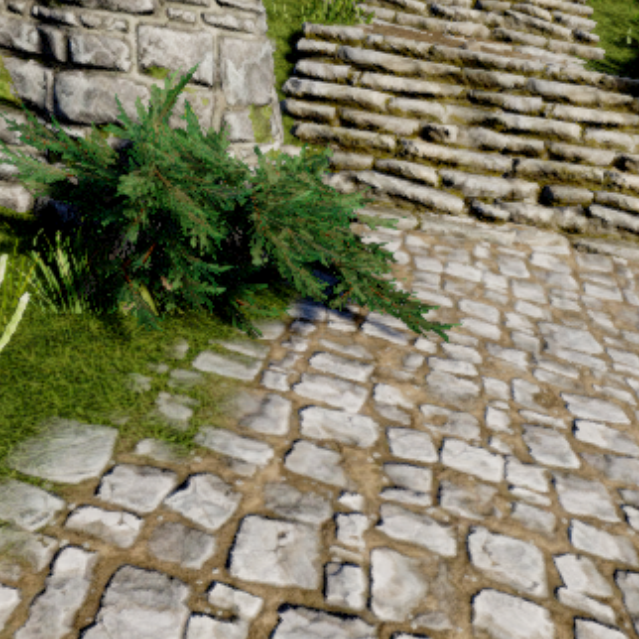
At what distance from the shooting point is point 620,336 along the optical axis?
207 inches

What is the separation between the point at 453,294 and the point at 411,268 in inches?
19.4

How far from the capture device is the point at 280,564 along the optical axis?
2.42 m

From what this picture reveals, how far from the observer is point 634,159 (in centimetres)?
730

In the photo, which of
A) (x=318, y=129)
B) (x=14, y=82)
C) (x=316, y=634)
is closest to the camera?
(x=316, y=634)

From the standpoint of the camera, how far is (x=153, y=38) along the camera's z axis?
178 inches

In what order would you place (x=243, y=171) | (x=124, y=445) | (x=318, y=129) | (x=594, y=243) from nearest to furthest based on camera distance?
(x=124, y=445) < (x=243, y=171) < (x=594, y=243) < (x=318, y=129)

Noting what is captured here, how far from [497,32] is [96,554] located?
30.7 ft

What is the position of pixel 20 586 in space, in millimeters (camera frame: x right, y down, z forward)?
(-984, 890, 2142)

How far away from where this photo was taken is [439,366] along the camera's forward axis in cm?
418

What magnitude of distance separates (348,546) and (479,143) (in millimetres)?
5700

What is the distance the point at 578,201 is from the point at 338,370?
4.37 meters

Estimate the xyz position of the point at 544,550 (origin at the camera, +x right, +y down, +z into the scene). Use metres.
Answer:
(1.02, 1.04, 2.76)

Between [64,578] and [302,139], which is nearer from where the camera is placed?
[64,578]

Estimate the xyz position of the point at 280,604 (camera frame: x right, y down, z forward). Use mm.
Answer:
(-132, 1025, 2254)

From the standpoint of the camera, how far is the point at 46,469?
266 centimetres

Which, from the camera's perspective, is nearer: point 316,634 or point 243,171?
point 316,634

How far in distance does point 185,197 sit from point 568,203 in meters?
4.94

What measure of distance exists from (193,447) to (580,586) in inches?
71.3

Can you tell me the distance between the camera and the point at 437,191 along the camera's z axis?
6663 mm

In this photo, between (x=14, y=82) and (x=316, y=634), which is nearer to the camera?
(x=316, y=634)

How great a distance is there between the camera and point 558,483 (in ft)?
10.7

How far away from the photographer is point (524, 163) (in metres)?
7.04
